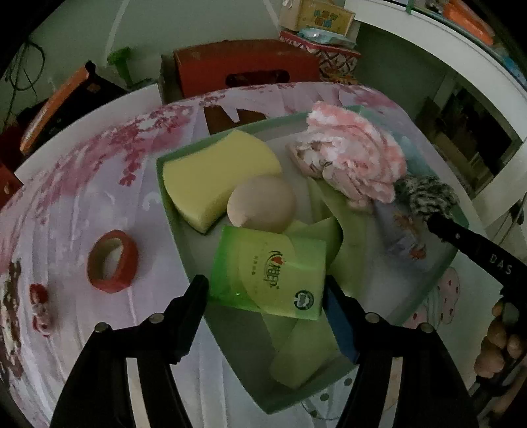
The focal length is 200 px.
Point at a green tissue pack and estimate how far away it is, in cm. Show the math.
Position in the image: (270, 273)
Edges: (213, 264), (323, 281)
Apparent size = √((323 - 213)² + (281 - 264)²) = 111 px
True size ≈ 5.7 cm
Depth = focal length × true size / apparent size = 200 × 5.7 / 111 = 10.3 cm
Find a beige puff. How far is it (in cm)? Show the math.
Position in the image: (262, 204)
Edges: (230, 196), (295, 207)
Apparent size = √((295 - 230)² + (207 - 196)²) = 66 px
True size ≈ 4.8 cm
Depth = focal length × true size / apparent size = 200 × 4.8 / 66 = 14.5 cm
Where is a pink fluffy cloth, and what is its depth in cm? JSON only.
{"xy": [356, 154], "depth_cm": 13.8}
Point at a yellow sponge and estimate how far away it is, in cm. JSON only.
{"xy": [214, 177], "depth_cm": 15.6}
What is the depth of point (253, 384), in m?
0.104
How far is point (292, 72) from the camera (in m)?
0.365
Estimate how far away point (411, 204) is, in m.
0.157
